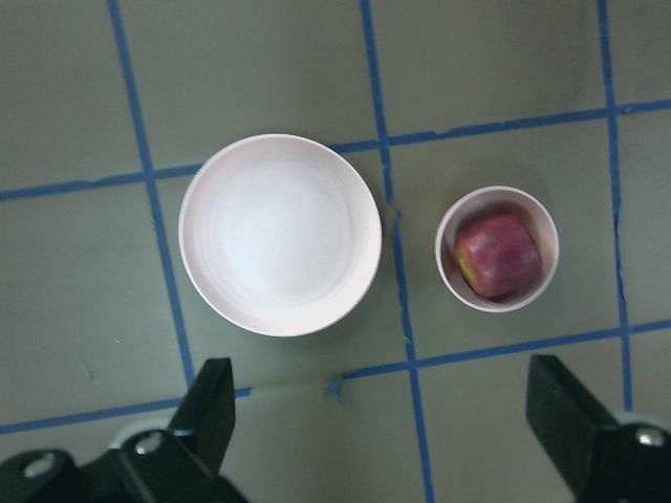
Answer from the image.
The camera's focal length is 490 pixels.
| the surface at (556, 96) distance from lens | 0.503 m |
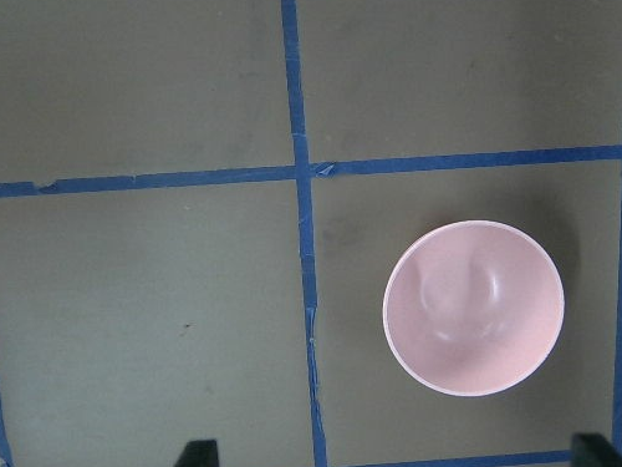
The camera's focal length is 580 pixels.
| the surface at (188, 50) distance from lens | 0.395 m |
